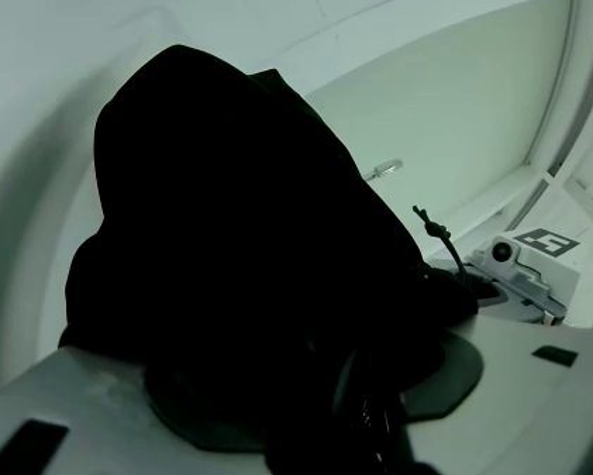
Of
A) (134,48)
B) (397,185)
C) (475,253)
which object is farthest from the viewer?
(397,185)

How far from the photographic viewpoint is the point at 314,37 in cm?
25.2

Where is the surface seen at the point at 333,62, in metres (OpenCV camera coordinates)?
(0.065, -0.311, 0.297)

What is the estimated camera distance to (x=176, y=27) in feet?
0.628

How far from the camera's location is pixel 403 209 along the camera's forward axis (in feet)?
3.803

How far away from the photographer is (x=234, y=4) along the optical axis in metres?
0.187

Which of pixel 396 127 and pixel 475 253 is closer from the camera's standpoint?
pixel 475 253

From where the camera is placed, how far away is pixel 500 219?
6.742 ft

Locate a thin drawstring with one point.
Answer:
[435,230]

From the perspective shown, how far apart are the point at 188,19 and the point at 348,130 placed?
0.527 m

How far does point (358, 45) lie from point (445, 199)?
52.84 inches

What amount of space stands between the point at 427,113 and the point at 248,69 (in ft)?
2.233

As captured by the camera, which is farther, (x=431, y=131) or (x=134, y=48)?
(x=431, y=131)

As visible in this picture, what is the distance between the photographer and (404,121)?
0.623 m

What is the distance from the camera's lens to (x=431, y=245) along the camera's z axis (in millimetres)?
1521

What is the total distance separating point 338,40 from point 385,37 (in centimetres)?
9.9

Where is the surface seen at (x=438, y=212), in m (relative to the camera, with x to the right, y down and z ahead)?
(1.046, -0.150, 1.382)

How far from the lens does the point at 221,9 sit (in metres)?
0.188
